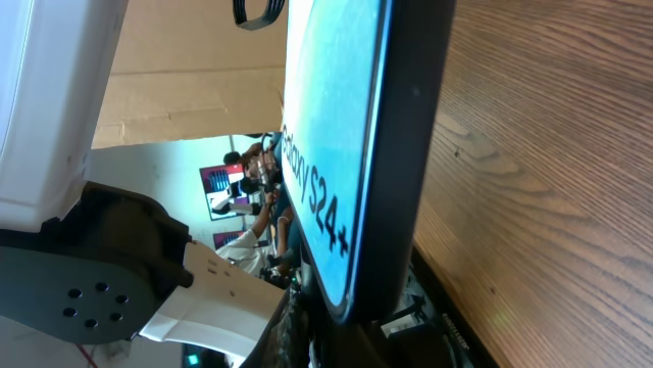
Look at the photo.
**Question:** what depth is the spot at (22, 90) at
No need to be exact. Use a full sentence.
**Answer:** Looking through the camera, the spot at (22, 90) is about 15 cm away.

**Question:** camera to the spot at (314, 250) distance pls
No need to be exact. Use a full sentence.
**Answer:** The spot at (314, 250) has a depth from the camera of 6 cm.

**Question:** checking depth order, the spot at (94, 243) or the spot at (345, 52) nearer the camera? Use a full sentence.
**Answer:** Of the spot at (94, 243) and the spot at (345, 52), the lower depth value goes to the spot at (345, 52).

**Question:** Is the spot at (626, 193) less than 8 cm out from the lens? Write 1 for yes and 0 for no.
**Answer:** 0

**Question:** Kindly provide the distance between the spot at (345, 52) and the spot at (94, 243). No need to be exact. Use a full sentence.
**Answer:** Taking depth into account, the spot at (345, 52) and the spot at (94, 243) are 21 cm apart.

